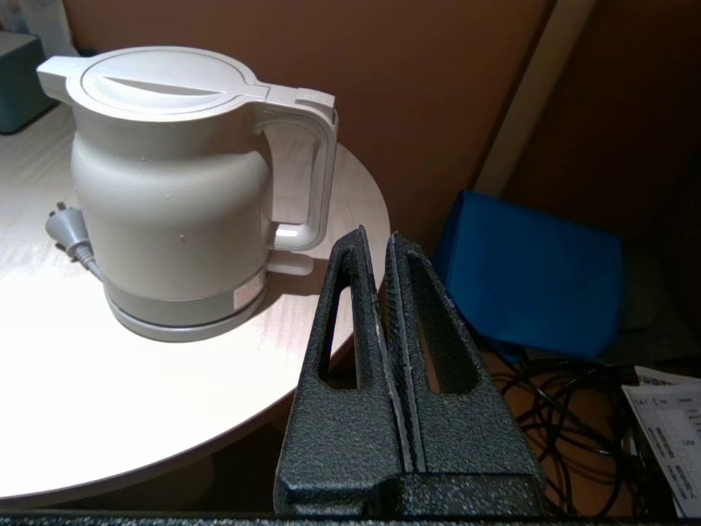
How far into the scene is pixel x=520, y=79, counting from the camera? 737mm
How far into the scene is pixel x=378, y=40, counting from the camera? 687mm
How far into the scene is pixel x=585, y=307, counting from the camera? 738mm
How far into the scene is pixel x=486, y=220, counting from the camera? 767mm
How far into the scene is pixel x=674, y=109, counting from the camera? 688mm
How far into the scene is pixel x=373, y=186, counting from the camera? 563mm
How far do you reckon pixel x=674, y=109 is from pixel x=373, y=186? 480mm
